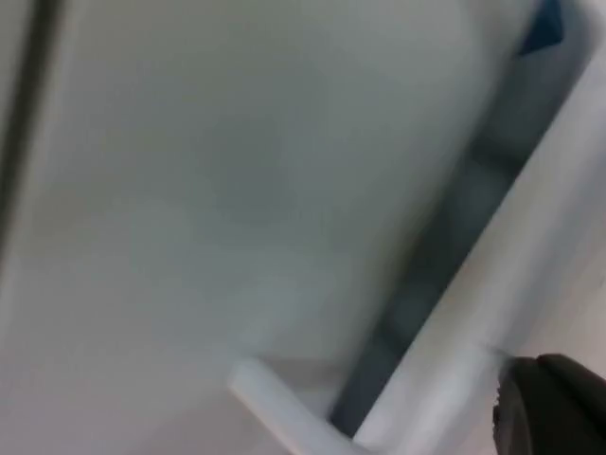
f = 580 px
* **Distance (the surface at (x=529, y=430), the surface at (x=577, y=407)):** 0.4 inches
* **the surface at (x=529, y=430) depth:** 3.6 inches
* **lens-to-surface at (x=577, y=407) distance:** 3.8 inches
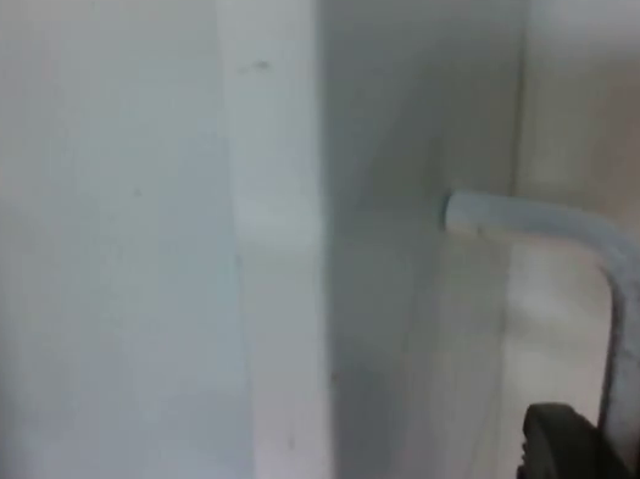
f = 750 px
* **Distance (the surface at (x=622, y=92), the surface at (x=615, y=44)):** 0.3 inches
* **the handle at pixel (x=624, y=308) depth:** 4.1 inches
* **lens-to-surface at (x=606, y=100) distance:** 5.4 inches
